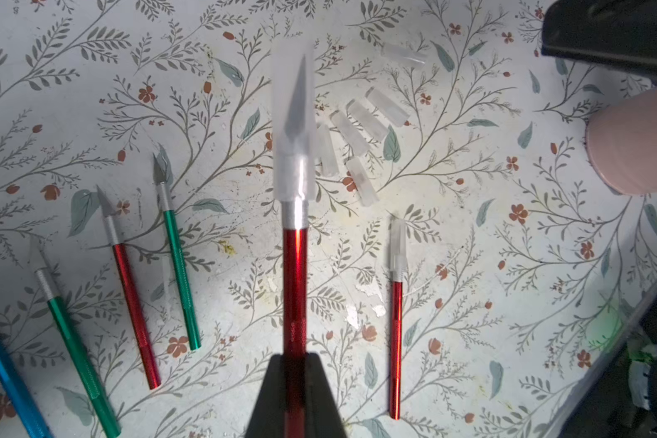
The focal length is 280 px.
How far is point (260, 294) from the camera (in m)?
0.212
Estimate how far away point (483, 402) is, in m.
0.226
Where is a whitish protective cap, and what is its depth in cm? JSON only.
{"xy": [355, 166], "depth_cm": 23.5}
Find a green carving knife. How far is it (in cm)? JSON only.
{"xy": [41, 270], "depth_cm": 18.5}
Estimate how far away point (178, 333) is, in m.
0.198
